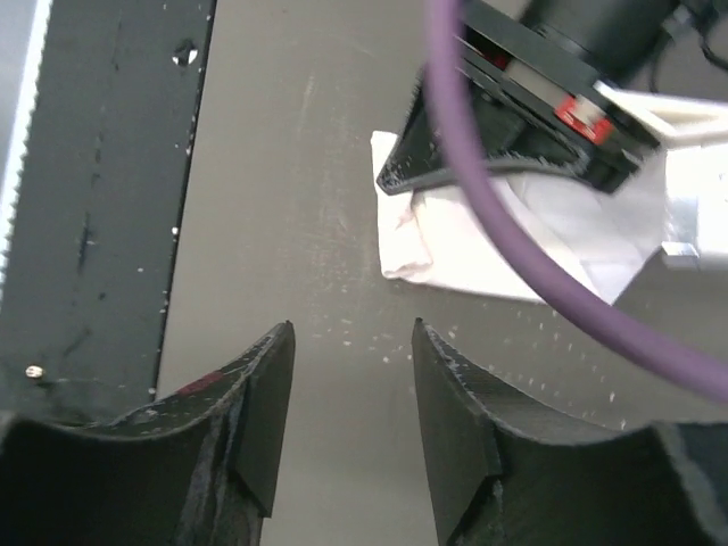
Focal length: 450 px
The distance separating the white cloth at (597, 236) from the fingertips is 18 centimeters.
